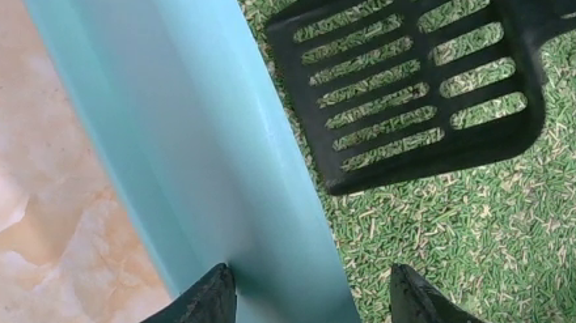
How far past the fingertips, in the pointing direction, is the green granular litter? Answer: 110 mm
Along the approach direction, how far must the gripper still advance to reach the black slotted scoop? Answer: 122 mm
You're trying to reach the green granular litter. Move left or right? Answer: right
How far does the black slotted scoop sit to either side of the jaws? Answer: right 42 mm
